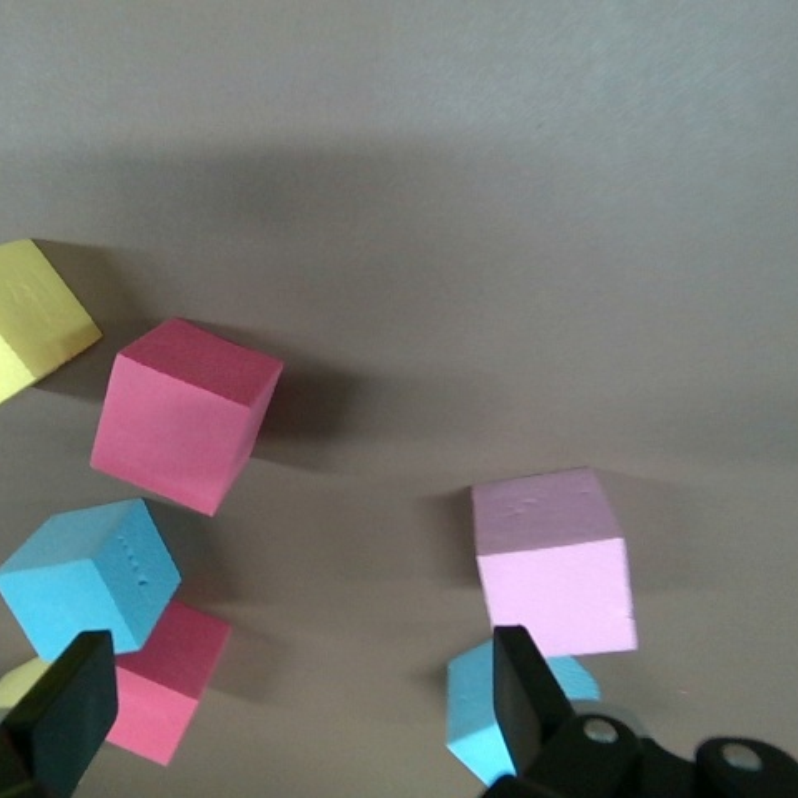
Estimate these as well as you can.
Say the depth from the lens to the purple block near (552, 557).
273 millimeters
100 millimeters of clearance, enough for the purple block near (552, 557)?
yes
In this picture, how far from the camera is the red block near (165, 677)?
351 millimeters
